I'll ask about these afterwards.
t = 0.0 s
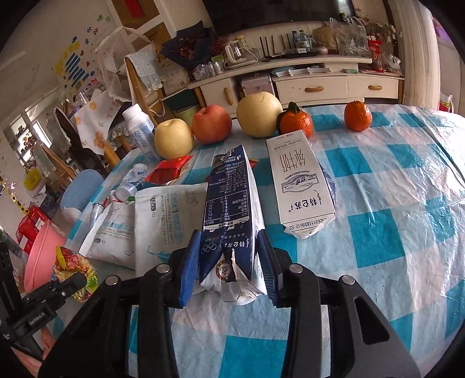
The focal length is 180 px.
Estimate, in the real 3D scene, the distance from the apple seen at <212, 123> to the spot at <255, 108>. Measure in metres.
0.083 m
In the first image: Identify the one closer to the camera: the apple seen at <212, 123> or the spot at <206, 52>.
the apple seen at <212, 123>
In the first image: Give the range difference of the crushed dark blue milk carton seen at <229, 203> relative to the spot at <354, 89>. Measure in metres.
-0.797 m
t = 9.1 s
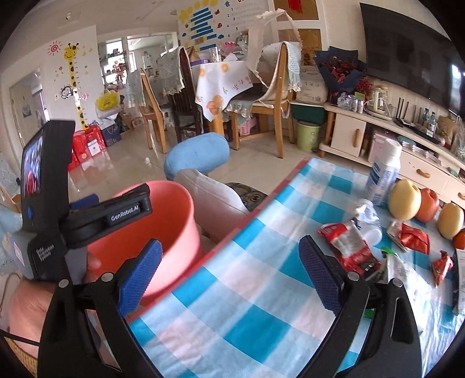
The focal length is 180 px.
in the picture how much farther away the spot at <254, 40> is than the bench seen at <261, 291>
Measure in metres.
0.691 m
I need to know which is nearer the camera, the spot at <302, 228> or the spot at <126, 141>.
the spot at <302, 228>
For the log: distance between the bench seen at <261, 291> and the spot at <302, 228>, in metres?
0.125 m
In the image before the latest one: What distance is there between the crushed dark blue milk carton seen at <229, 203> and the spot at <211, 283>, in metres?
0.056 m
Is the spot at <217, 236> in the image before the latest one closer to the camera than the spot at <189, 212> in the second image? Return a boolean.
true
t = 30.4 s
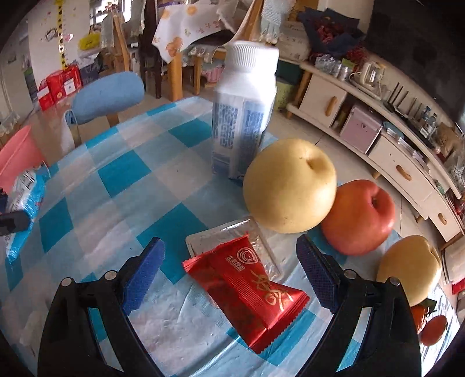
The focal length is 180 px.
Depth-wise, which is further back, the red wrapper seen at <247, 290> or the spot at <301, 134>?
the spot at <301, 134>
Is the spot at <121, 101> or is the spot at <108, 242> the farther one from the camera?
the spot at <121, 101>
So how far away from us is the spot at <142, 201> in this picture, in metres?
0.165 m
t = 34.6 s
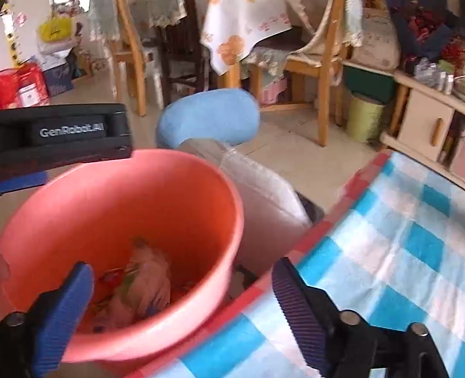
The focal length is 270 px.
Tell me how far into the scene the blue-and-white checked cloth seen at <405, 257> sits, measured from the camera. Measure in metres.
0.236 m
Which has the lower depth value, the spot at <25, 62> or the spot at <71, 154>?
the spot at <71, 154>
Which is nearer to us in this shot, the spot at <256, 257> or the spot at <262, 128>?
the spot at <256, 257>
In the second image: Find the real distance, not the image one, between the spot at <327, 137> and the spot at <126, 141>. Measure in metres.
2.704 m
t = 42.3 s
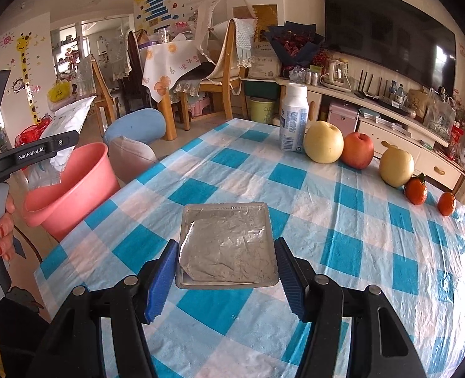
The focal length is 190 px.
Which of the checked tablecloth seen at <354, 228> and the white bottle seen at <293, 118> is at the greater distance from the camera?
the white bottle
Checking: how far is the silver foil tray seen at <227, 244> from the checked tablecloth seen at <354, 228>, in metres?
0.205 m
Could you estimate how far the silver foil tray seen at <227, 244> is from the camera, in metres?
0.114 m
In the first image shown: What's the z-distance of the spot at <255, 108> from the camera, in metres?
0.257 m
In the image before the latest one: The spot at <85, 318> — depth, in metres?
0.287 m
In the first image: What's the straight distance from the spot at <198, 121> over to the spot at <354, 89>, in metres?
1.327 m
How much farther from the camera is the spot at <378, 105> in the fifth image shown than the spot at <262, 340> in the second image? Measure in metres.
0.824 m
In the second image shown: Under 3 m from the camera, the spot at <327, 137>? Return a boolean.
true
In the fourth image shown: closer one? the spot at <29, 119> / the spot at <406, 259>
the spot at <29, 119>
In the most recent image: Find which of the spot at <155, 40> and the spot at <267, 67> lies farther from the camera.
the spot at <267, 67>
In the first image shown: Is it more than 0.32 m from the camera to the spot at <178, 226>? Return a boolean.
false
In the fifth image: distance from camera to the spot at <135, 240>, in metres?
0.213 m
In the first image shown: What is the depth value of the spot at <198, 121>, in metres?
0.304 m
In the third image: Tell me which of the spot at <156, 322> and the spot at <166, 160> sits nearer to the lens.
the spot at <156, 322>
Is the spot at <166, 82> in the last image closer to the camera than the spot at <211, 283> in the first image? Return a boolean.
false
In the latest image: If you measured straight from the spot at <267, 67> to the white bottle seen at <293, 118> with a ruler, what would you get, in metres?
1.291 m
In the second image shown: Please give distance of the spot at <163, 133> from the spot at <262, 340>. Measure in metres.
1.764 m
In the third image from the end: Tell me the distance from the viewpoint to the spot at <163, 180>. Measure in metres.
0.183 m
